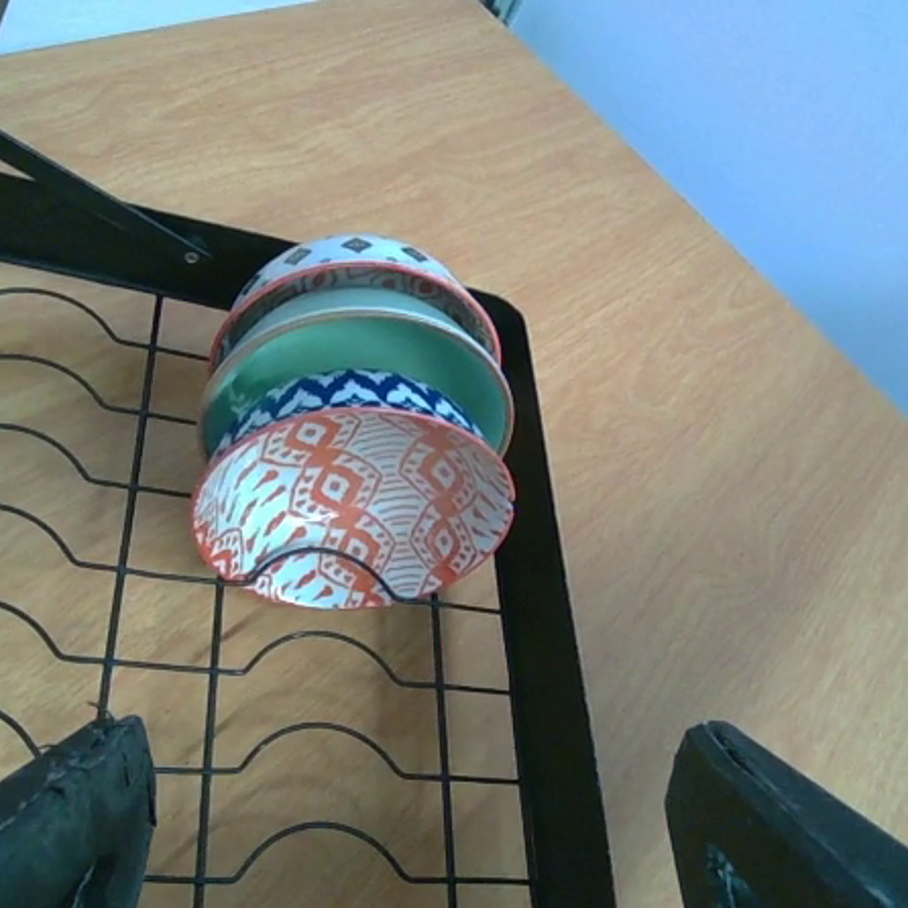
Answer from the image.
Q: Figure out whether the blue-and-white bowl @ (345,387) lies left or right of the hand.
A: Left!
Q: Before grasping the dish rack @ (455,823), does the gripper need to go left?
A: Nope
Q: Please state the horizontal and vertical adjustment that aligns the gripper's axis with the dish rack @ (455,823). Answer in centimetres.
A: Move 1.7 centimetres right and 19.0 centimetres down.
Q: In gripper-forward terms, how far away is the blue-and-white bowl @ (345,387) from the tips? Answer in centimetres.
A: About 17.5 centimetres, forward only.
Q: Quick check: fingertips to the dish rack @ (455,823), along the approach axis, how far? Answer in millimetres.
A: About 156 millimetres.
